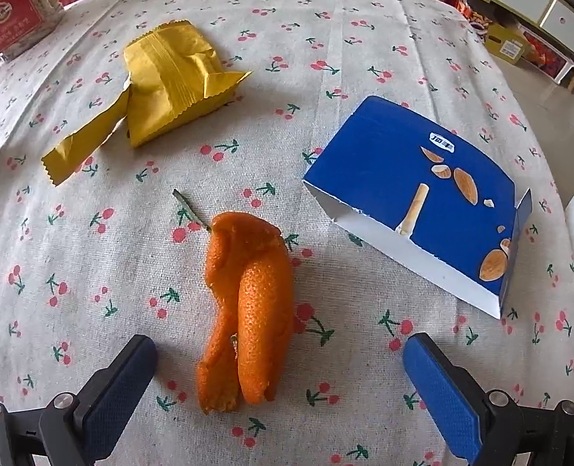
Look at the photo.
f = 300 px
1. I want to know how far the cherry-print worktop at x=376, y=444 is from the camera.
The cherry-print worktop at x=376, y=444 sits about 9.0 cm away.
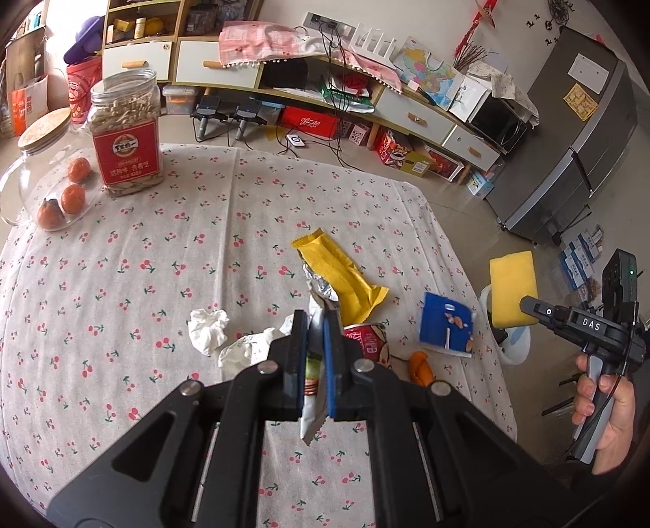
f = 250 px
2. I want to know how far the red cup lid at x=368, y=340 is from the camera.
The red cup lid at x=368, y=340 sits about 20.7 cm away.
